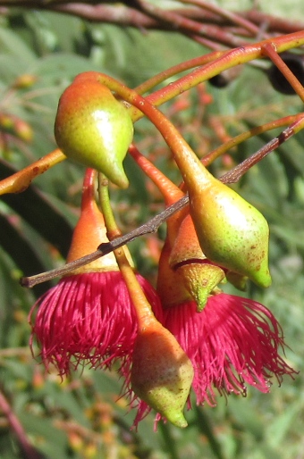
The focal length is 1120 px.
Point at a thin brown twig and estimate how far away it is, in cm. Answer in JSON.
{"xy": [159, 218], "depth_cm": 19.3}
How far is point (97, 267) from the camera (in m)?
0.23
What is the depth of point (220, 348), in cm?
23.6
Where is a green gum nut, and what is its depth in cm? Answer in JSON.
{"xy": [94, 127], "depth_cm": 17.9}
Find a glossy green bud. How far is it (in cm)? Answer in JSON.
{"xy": [226, 223], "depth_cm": 18.1}
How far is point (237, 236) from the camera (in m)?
0.18
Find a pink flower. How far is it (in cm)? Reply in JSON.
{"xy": [88, 321], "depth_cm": 23.6}
